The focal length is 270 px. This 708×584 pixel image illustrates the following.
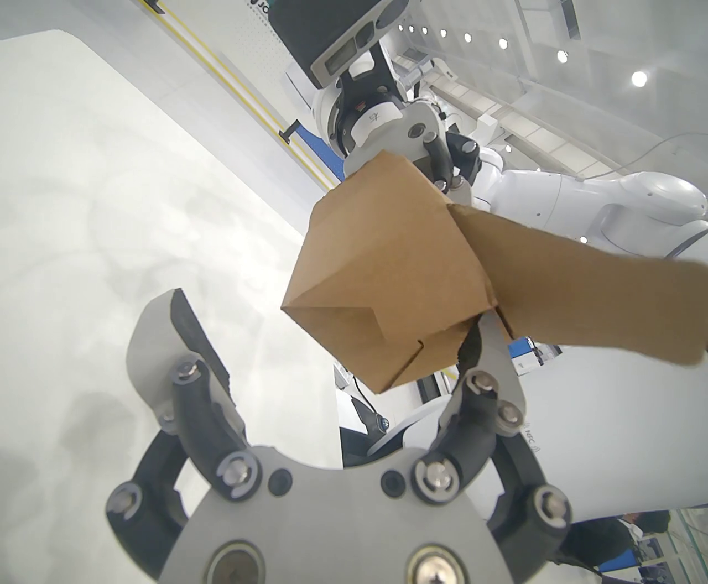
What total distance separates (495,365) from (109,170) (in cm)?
42.3

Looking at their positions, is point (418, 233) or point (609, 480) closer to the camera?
point (418, 233)

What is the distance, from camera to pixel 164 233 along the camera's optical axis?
32.1cm

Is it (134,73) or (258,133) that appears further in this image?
(258,133)

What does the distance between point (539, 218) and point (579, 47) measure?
529.6cm

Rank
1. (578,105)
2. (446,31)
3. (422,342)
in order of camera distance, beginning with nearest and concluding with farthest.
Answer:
(422,342)
(578,105)
(446,31)

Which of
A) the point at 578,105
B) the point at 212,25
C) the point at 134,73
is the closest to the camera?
the point at 134,73

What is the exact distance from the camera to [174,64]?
5.830 feet

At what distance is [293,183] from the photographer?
240.5 centimetres

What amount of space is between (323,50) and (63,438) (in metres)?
0.283

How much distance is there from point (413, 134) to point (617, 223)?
1.409 ft

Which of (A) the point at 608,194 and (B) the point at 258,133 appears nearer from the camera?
(A) the point at 608,194

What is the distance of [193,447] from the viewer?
0.063m

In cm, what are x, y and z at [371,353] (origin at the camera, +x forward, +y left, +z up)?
(13.0, -1.6, -2.7)

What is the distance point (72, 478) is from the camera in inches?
6.37

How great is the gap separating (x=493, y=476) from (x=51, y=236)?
588 millimetres

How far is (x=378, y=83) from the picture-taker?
192 mm

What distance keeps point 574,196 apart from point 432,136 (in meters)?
0.380

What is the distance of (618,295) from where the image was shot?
0.062m

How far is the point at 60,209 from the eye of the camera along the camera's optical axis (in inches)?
9.19

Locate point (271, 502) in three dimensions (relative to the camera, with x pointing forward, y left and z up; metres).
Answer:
(0.053, 0.014, -0.042)

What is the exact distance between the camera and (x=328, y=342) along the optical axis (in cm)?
12.7

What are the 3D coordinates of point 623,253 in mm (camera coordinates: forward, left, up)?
(380, -443, 68)
